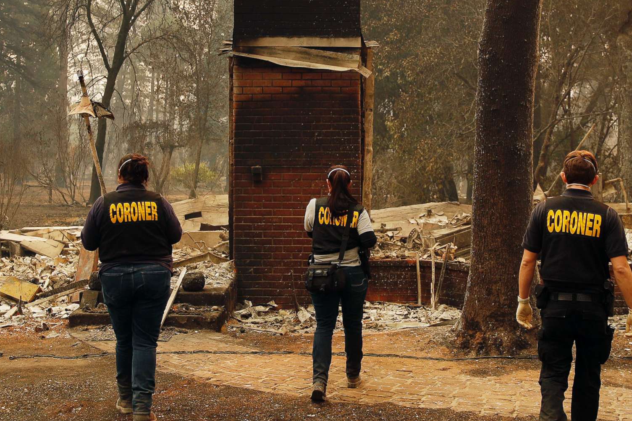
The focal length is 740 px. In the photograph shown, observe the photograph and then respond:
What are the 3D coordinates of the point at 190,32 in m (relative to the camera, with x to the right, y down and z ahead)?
(-4.42, -6.30, 26.22)

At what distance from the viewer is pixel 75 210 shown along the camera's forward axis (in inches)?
1066

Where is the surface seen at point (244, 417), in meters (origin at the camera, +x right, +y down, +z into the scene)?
(-0.49, 1.43, 5.31)

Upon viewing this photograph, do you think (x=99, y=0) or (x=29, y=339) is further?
(x=99, y=0)

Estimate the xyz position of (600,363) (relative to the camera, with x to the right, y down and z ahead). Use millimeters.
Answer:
(1650, 886, 4274)

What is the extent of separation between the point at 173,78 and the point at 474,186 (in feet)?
77.5

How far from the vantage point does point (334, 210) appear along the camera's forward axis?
5654 millimetres

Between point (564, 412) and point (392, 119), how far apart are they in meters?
18.4

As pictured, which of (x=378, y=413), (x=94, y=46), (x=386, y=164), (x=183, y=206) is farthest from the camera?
(x=94, y=46)

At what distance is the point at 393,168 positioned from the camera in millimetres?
22996

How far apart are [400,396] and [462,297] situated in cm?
449

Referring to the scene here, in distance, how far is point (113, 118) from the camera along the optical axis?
8.50 metres

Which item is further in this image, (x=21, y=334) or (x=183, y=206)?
(x=183, y=206)

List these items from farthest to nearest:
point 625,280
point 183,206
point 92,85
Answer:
point 92,85 → point 183,206 → point 625,280

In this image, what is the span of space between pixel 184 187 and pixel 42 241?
27.7 meters

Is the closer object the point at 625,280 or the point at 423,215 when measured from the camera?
the point at 625,280

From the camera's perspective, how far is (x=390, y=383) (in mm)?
6326

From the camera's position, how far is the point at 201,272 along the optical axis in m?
9.67

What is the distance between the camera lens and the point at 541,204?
4.40m

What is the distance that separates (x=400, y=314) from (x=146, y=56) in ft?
150

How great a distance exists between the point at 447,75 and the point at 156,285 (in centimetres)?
1768

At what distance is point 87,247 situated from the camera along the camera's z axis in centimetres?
506

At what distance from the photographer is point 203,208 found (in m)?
17.5
